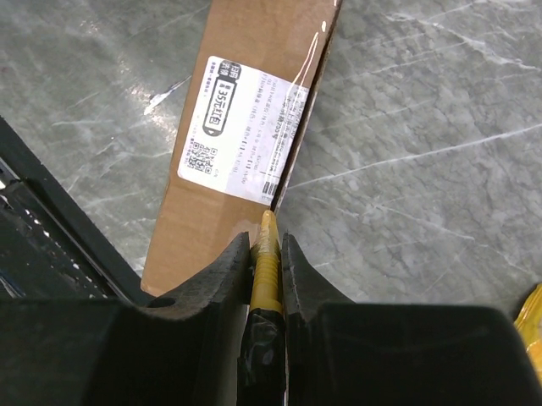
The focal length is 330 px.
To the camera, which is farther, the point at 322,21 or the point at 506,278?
the point at 506,278

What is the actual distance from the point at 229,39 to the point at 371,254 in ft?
0.684

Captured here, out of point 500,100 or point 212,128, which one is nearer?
point 212,128

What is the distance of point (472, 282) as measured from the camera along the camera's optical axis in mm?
302

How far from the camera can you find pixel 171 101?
0.273 meters

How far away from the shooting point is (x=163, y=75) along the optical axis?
0.883 ft

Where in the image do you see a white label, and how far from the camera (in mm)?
(241, 127), 199 mm

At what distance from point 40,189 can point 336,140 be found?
10.39 inches

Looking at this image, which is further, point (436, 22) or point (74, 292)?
point (74, 292)

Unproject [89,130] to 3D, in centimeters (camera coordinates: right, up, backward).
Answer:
(-15.9, 5.9, -27.9)

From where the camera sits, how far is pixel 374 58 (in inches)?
10.40

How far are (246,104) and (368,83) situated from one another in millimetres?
123

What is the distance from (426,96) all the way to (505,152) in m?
0.084

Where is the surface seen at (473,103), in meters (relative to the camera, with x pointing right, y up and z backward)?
(0.161, 0.080, -0.270)

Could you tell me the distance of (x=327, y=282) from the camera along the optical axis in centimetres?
9.1

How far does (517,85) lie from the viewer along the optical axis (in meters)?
0.267

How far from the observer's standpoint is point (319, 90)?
0.270 metres

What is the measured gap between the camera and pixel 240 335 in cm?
9.8
